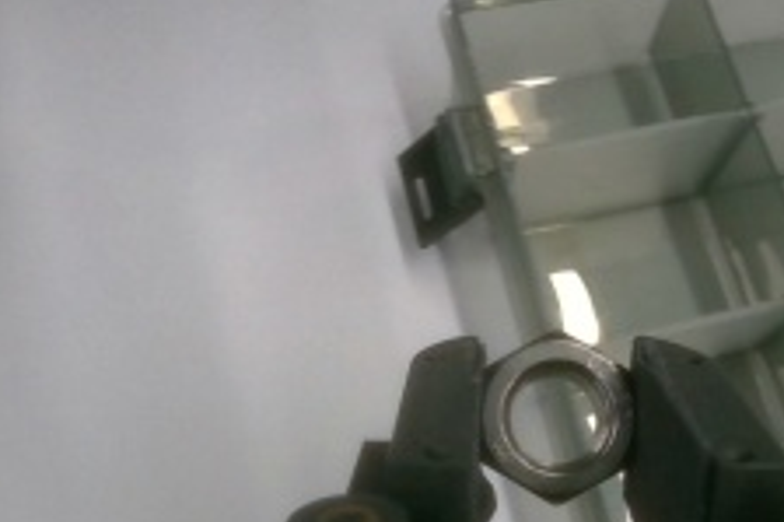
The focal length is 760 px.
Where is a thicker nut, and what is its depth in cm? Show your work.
Location: (554, 355)
Edges: (558, 334), (558, 502)
Size in pixels = 502 - 334 = 168 px
Actual size ~ 2.0 cm
Depth = focal length * actual size / size in pixels = 760 * 2.0 / 168 = 9.0 cm
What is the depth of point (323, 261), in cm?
20.9
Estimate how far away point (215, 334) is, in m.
0.201
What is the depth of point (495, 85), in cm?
22.4
